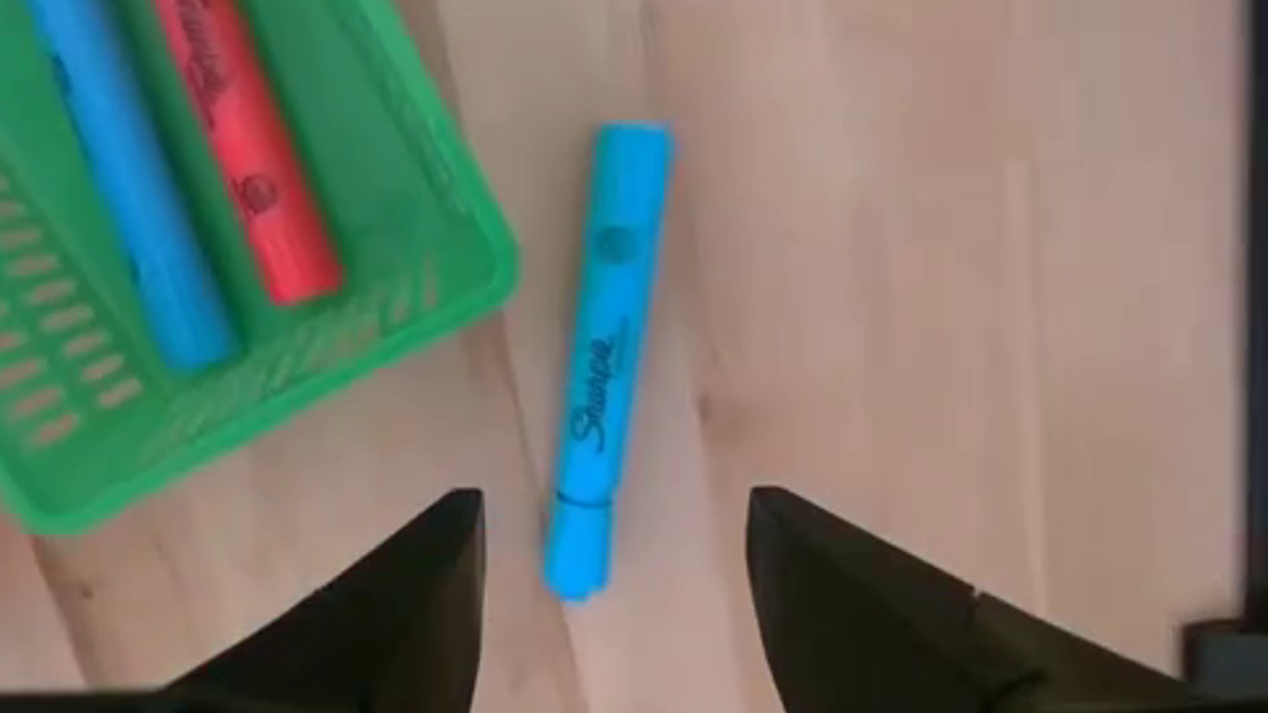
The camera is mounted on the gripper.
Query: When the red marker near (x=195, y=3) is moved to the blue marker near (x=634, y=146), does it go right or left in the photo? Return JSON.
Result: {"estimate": "right"}
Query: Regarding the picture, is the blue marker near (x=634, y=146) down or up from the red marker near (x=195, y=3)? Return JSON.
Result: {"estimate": "down"}
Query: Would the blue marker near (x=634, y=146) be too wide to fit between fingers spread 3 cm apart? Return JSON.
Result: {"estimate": false}
